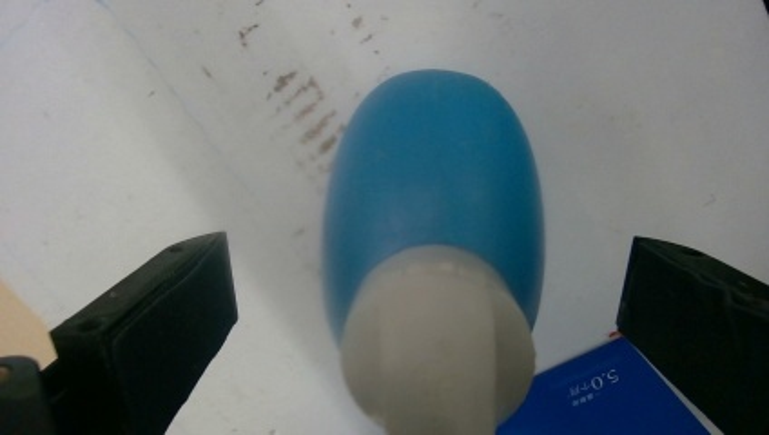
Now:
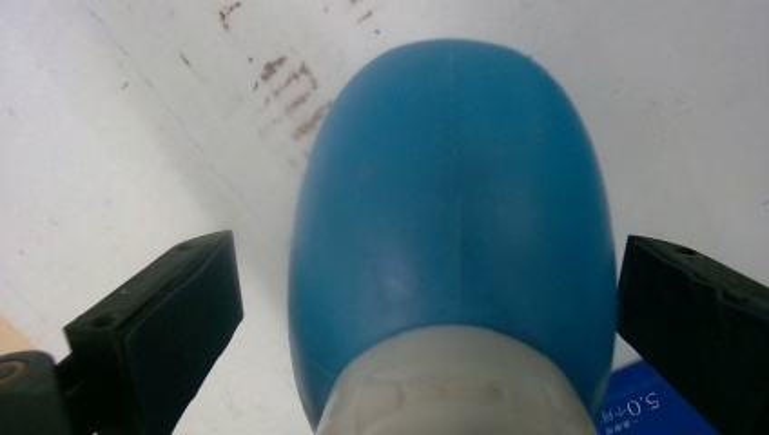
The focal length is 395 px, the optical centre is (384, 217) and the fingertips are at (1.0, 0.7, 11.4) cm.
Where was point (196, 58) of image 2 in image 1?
[217, 71]
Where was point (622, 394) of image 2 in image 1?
[589, 371]
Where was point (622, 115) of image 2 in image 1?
[585, 127]
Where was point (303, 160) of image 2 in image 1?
[310, 161]
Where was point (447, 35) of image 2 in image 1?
[435, 59]
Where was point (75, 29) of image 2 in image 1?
[110, 43]
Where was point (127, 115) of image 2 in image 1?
[153, 119]
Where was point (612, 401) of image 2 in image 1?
[579, 378]
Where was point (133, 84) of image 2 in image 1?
[159, 92]
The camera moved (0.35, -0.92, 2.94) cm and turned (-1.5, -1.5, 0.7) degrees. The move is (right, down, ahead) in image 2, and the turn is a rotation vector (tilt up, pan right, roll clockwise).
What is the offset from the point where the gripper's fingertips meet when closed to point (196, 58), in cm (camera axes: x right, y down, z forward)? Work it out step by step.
In image 1: (217, 71)
Lens distortion: small
Without the rotation = (217, 71) rotated by (1.5, 1.5, -0.7) degrees = (226, 63)
Disparity in x = 226 − 196 = 30 px
Pixels from centre = 226 − 384 = -158 px
Depth = (focal length × move right − pixels from centre × move ahead) / disparity = (395 × 0.35 − (-158) × 2.94) / 30 = (138.25 − (-464.52)) / 30 = 602.77 / 30 = 20.1 cm
Right of the camera ≈ -9.7 cm
Down from the camera ≈ -8.2 cm
From the fingertips = (right, down, depth) − fingertips = (-9.7, -8.2, 20.1) − (1.0, 0.7, 11.4) = (-10.7, -8.9, 8.7) cm
If I closed now, would that point be between the fingertips? no
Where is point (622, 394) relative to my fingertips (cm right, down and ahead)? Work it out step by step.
In image 1: (589, 371)
Lens distortion: small
Without the rotation = (589, 371) rotated by (1.5, 1.5, -0.7) degrees = (602, 359)
Disparity in y = 359 − 394 = -35 px
Pixels from centre = 359 − 217 = 142 px
Depth = (focal length × move down − pixels from centre × move ahead) / disparity = (395 × (-0.92) − 142 × 2.94) / (-35) = (-363.4 − 417.48) / (-35) = -780.88 / (-35) = 22.3 cm
Right of the camera ≈ 13.6 cm
Down from the camera ≈ 10.1 cm
From the fingertips = (right, down, depth) − fingertips = (13.6, 10.1, 22.3) − (1.0, 0.7, 11.4) = (12.6, 9.4, 10.9) cm
If I closed now, would that point be between the fingertips? no
